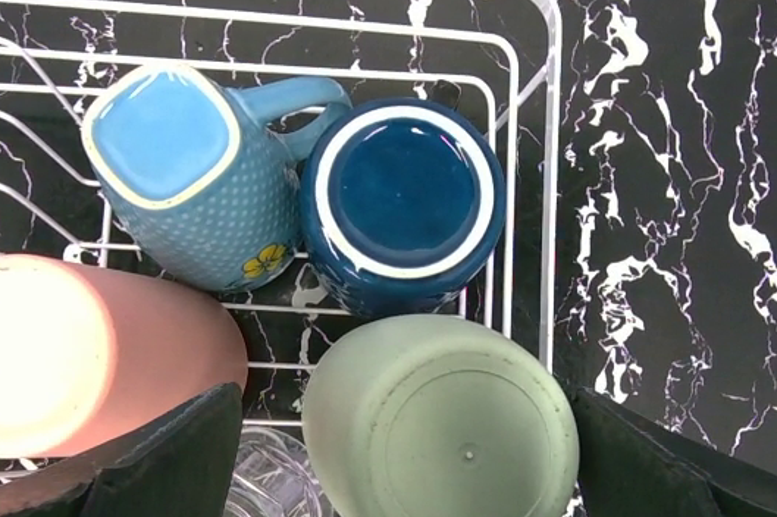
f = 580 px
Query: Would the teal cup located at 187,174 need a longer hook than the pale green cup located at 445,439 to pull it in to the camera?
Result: yes
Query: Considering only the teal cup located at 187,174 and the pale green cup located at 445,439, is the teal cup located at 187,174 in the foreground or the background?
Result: the background
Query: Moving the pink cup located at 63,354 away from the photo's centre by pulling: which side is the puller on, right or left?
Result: left
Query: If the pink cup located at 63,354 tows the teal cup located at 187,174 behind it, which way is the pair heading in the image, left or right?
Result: left
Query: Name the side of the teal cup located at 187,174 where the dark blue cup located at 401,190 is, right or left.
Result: right
